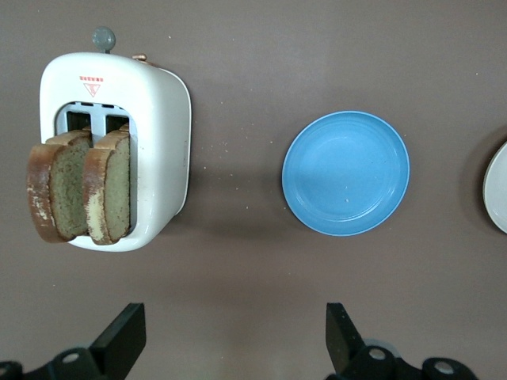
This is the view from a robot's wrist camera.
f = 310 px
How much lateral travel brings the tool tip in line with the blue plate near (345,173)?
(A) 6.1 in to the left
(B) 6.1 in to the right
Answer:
B
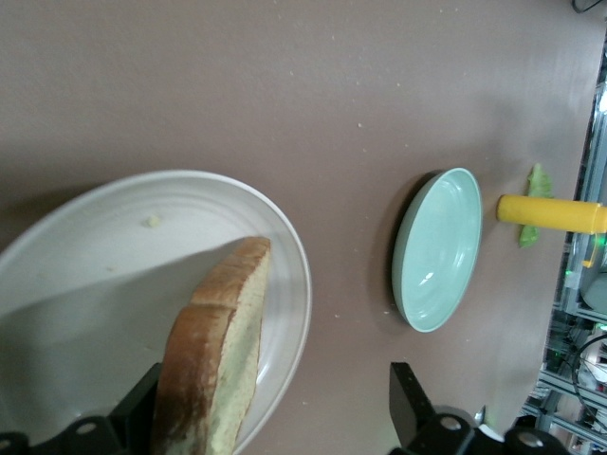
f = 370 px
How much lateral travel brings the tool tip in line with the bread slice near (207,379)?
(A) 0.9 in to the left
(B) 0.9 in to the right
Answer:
A
